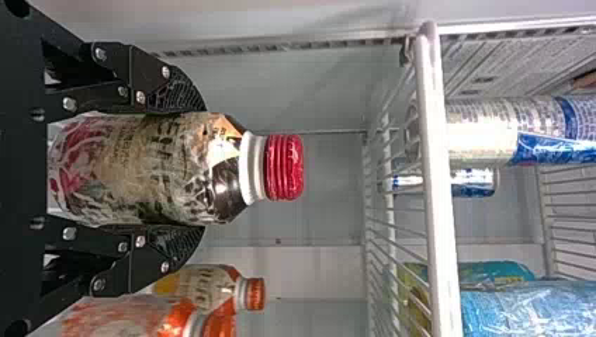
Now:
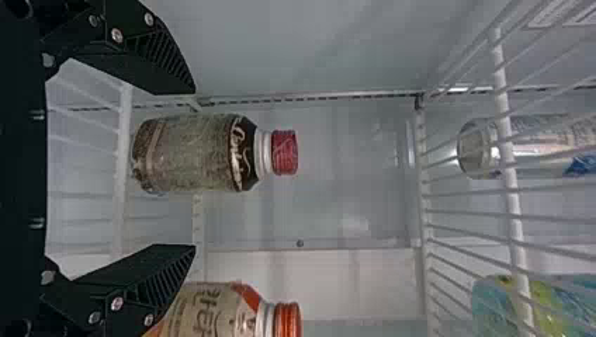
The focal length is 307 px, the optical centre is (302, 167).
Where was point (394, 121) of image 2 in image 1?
[349, 150]
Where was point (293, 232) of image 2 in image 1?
[274, 232]
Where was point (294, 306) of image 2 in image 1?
[260, 279]
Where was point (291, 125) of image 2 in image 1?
hidden
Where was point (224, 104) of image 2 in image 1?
hidden
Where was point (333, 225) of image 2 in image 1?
[303, 228]
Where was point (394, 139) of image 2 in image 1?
[349, 164]
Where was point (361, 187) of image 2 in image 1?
[324, 200]
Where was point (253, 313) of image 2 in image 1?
[233, 283]
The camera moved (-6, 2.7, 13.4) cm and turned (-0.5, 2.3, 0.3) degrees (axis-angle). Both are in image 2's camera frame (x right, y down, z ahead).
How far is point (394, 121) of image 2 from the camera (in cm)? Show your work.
Same point in image 1: (349, 150)
Lens distortion: small
With the camera's turn undone = (349, 150) rotated by (0.5, -2.3, -0.3) degrees = (336, 147)
Disparity in x = 336 - 394 = -58 px
Pixels from centre = 336 - 302 = 34 px
Depth = (focal length · move right - pixels from centre · move ahead) / disparity = (307 · (-6) - 34 · 13.4) / (-58) = (-1842 - 455.6) / (-58) = -2297.6 / (-58) = 39.6 cm
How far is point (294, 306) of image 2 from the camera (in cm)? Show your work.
Same point in image 1: (260, 279)
Lens distortion: small
With the camera's turn undone = (260, 279) rotated by (0.5, -2.3, -0.3) degrees = (248, 277)
Disparity in x = 248 - 294 = -46 px
Pixels from centre = 248 - 302 = -54 px
Depth = (focal length · move right - pixels from centre · move ahead) / disparity = (307 · (-6) - (-54) · 13.4) / (-46) = (-1842 - (-723.6)) / (-46) = -1118.4 / (-46) = 24.3 cm
